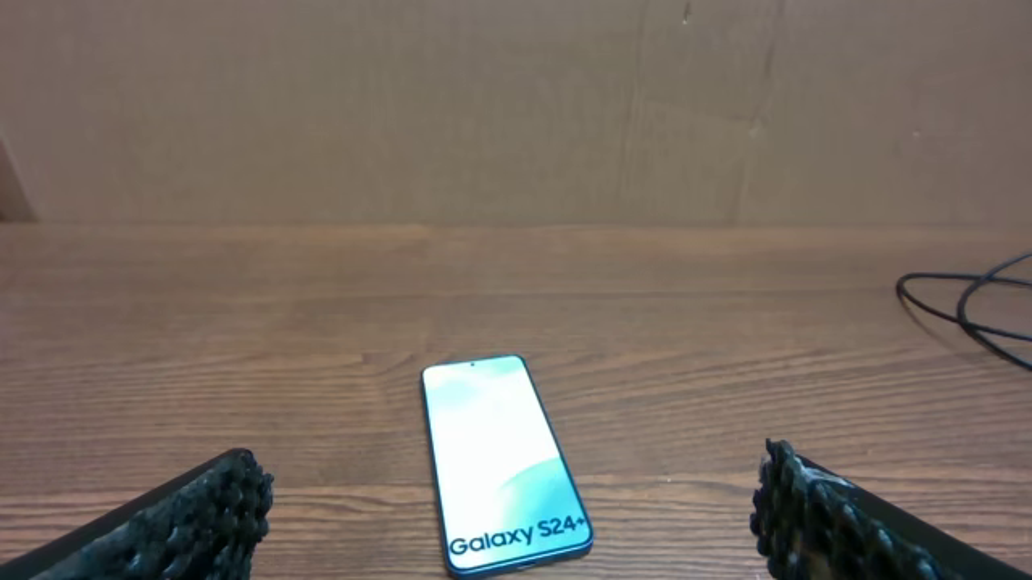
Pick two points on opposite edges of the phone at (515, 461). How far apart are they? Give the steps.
Actual size ≈ 7.4 cm
Opposite edges: (434, 474), (562, 455)
Size in pixels = sqrt((562 - 434)^2 + (474 - 455)^2) = 129 px
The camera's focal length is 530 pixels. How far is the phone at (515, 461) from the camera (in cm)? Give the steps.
Distance = focal length * actual size / size in pixels = 530 * 7.4 / 129 = 30.4 cm
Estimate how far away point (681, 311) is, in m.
0.465
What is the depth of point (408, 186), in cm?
59.9
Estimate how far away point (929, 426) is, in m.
0.348
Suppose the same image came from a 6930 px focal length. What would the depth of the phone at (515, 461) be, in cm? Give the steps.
Distance = focal length * actual size / size in pixels = 6930 * 7.4 / 129 = 397.5 cm
